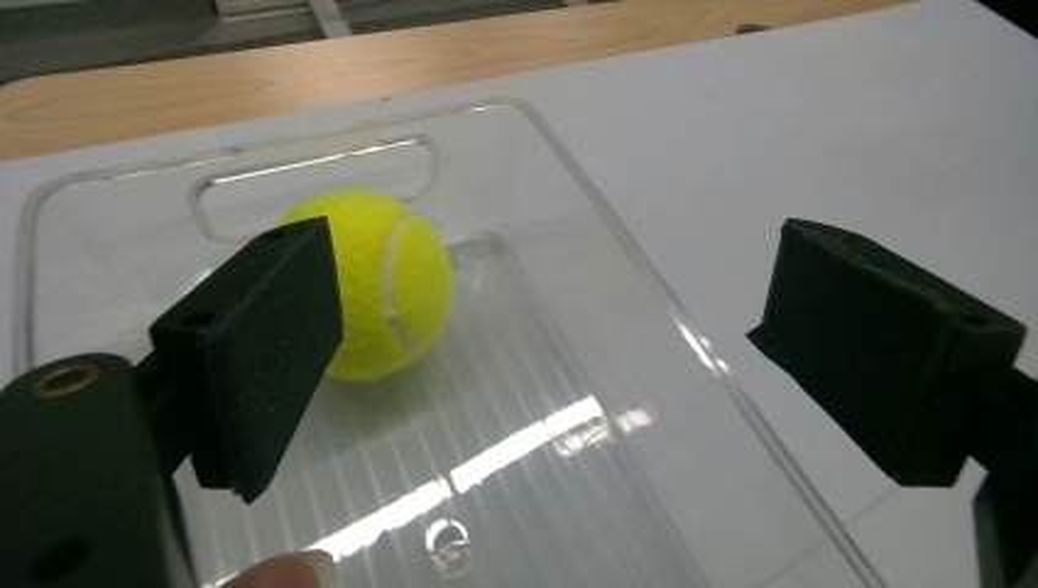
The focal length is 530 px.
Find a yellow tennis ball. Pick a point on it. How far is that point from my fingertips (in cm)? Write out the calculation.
Where the fingertips would meet: at (542, 271), depth: about 10.8 cm
Yellow tennis ball: at (390, 251), depth: about 16.6 cm
Forward = object depth - fingertip depth = 16.6 - 10.8 = 5.8 cm
Right of the fingertips: about -4.5 cm
Down from the fingertips: about -0.9 cm
Total distance = sqrt(forward^2 + right^2 + down^2) = sqrt(5.8^2 + (-4.5)^2 + (-0.9)^2) = 7.4 cm
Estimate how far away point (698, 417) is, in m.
0.218
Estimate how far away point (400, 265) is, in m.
0.167
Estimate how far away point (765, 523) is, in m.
0.197
